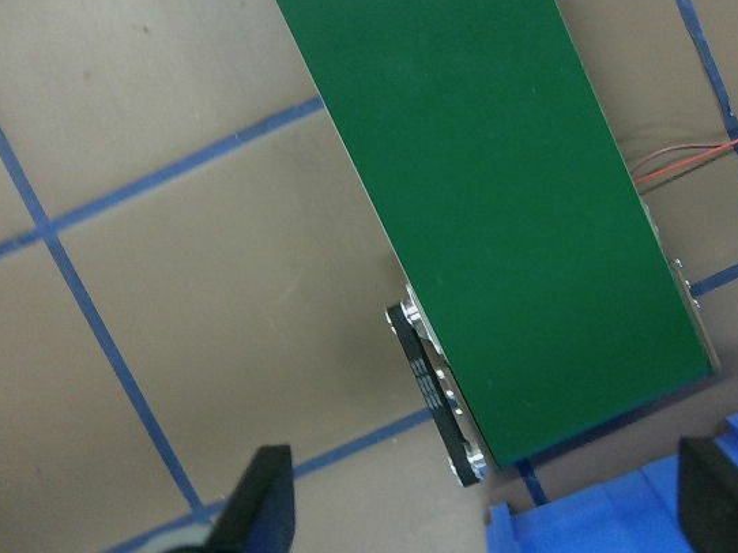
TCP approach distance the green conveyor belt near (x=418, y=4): 23 centimeters
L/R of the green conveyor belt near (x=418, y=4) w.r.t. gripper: left
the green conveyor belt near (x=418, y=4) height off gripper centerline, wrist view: up: 16 centimeters
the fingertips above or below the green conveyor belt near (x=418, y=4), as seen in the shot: below
